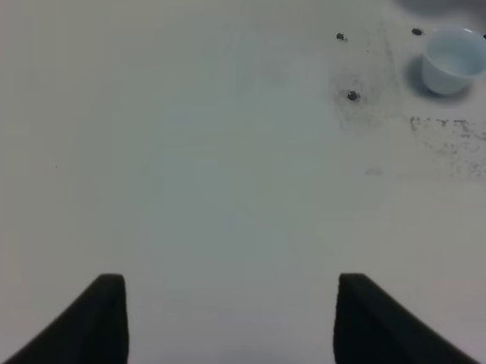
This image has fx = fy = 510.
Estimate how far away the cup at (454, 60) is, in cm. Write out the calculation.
Actual span ≈ 5.6 cm
Endpoints: (454, 28), (454, 92)
Apparent span = 92 - 28 = 64 px
Depth = focal length · actual span / apparent span = 510 · 5.6 / 64 = 44.6 cm
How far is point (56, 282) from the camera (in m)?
0.35
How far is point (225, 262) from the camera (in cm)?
36.3
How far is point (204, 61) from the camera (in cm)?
46.9
